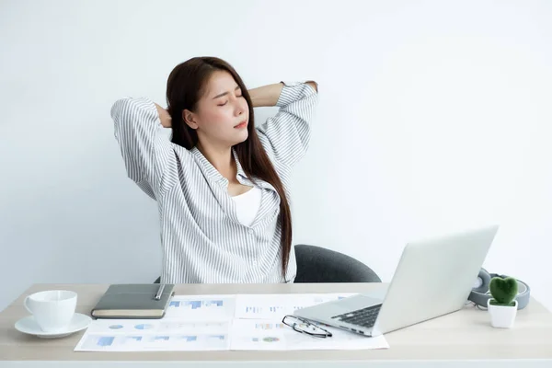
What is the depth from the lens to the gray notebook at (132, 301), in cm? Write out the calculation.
Edge pixels: (97, 302), (169, 302)
Physical size across the line of sight ≈ 16.7 cm
Size in pixels = 169 - 97 = 72 px
Focal length ≈ 690 px
Distance = focal length * physical size / size in pixels = 690 * 16.7 / 72 = 160.0 cm
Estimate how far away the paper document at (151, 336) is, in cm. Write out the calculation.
Edge pixels: (83, 336), (228, 336)
Physical size across the line of sight ≈ 30.6 cm
Size in pixels = 228 - 83 = 145 px
Distance = focal length * physical size / size in pixels = 690 * 30.6 / 145 = 145.6 cm
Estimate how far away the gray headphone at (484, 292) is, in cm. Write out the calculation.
Edge pixels: (473, 287), (527, 304)
Physical size across the line of sight ≈ 13.7 cm
Size in pixels = sqrt((527 - 473)^2 + (304 - 287)^2) = 57 px
Distance = focal length * physical size / size in pixels = 690 * 13.7 / 57 = 165.8 cm
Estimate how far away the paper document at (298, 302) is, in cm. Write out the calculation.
Edge pixels: (235, 297), (353, 295)
Physical size across the line of sight ≈ 28.8 cm
Size in pixels = sqrt((353 - 235)^2 + (297 - 295)^2) = 118 px
Distance = focal length * physical size / size in pixels = 690 * 28.8 / 118 = 168.4 cm
